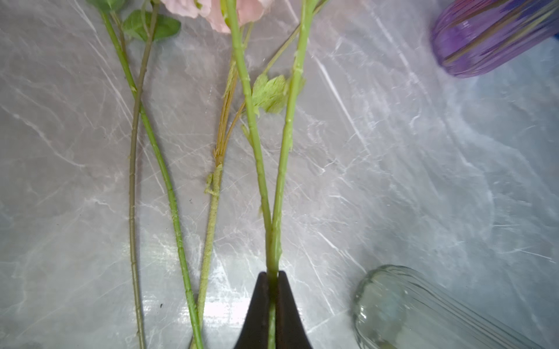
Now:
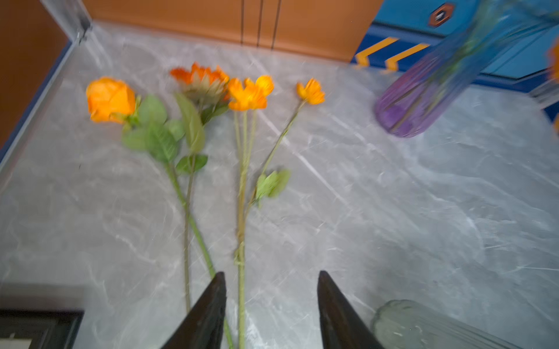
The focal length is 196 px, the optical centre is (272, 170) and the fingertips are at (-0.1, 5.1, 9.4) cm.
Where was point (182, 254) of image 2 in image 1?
[127, 164]
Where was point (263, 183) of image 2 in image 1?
[262, 88]
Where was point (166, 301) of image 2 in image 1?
[101, 222]
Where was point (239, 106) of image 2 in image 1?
out of view
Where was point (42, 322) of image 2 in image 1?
out of view
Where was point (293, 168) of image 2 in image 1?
[308, 79]
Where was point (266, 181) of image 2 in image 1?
[267, 87]
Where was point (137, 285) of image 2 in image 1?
[54, 194]
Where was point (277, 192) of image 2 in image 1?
[280, 108]
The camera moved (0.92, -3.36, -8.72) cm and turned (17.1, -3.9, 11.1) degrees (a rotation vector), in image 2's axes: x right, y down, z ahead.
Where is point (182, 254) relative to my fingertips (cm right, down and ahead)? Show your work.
In image 1: (127, 164)
Lens distortion: small
Corrected for the turn = (127, 164) rotated by (-17.1, 3.9, -11.1) degrees = (146, 250)
Disparity in x = 146 - 182 = -36 px
Pixels from centre = 146 - 272 = -126 px
Depth = (focal length · move right - pixels from centre · move ahead) / disparity = (196 · 0.92 - (-126) · (-8.72)) / (-36) = (180.32 - 1098.72) / (-36) = -918.4 / (-36) = 25.5 cm
Right of the camera ≈ -11.8 cm
Down from the camera ≈ 10.3 cm
Offset = (right, down, depth) - fingertips = (-11.8, 10.3, 25.5) - (-0.1, 5.1, 9.4) = (-11.7, 5.2, 16.1) cm
Between the fingers? no
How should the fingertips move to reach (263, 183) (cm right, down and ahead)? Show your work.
In image 1: (262, 88)
Lens distortion: small, but non-square pixels can throw off triangulation
Estimated depth ≈ 30.7 cm
Right of the camera ≈ -1.4 cm
Down from the camera ≈ 1.8 cm
Offset = (right, down, depth) - fingertips = (-1.4, 1.8, 30.7) - (-0.1, 5.1, 9.4) = (-1.3, -3.3, 21.3) cm
Between the fingers? no
